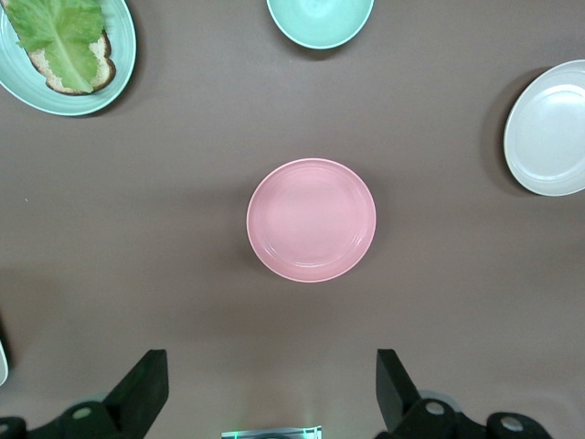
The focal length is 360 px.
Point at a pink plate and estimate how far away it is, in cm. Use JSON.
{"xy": [312, 210], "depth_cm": 56.1}
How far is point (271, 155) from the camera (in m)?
0.536
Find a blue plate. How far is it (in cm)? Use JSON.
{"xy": [315, 23], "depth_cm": 47.4}
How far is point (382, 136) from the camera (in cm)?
53.5
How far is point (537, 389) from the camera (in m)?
0.692
